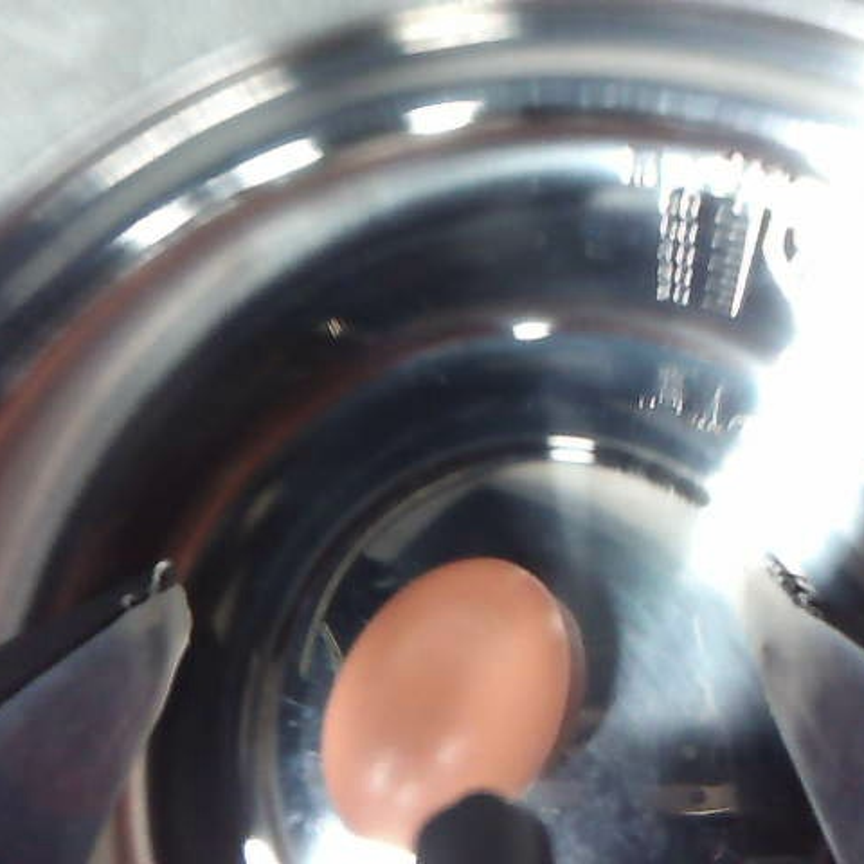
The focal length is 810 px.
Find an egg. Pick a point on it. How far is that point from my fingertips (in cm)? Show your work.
Where the fingertips would meet: pixel (469, 586), depth ≈ 13.4 cm
Egg: pixel (449, 704), depth ≈ 14.1 cm
Forward = object depth − fingertip depth = 14.1 − 13.4 = 0.7 cm
Right of the fingertips ≈ -0.3 cm
Down from the fingertips ≈ 2.2 cm
Distance = √(forward² + right² + down²) = √(0.7² + (-0.3)² + 2.2²) = 2.3 cm
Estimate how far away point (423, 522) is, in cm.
21.0
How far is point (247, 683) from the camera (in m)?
0.193
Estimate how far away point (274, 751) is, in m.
0.194
